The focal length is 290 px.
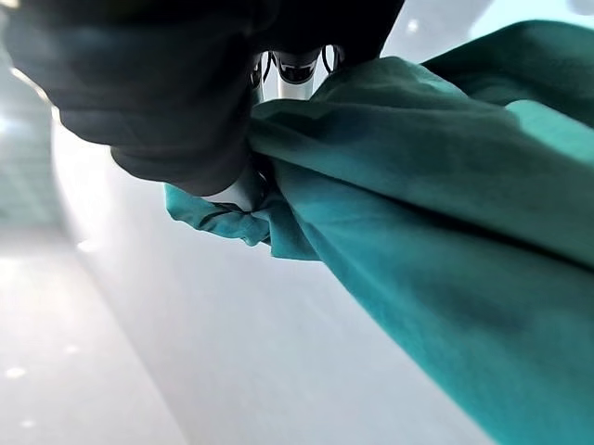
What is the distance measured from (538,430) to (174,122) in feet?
0.364

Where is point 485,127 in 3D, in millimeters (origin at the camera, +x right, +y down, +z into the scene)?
(51, -28, 74)

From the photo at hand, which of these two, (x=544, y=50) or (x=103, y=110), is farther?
(x=544, y=50)

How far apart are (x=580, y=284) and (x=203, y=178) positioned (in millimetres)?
93

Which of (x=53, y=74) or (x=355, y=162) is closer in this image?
(x=53, y=74)

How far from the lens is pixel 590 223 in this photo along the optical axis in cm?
6.4

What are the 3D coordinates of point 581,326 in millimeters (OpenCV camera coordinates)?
(64, 19, 62)

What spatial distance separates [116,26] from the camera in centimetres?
4.1

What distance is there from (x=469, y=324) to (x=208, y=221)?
95 mm

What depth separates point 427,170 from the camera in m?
0.075

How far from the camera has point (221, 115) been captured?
65mm

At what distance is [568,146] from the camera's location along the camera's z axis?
7.0 centimetres

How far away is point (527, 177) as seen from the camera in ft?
0.233

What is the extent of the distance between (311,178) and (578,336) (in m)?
0.072

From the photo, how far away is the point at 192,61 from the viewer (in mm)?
51

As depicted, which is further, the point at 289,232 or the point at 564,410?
the point at 289,232

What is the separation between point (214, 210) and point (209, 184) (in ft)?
0.101

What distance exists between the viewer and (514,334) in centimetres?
6.9

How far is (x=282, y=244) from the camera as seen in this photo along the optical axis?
112 millimetres

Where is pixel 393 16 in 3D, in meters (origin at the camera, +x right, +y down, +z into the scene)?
(0.031, -0.063, 0.083)

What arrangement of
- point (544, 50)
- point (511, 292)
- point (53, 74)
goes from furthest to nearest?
1. point (544, 50)
2. point (511, 292)
3. point (53, 74)

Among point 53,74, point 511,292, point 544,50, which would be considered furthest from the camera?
point 544,50

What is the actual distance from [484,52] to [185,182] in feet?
0.411
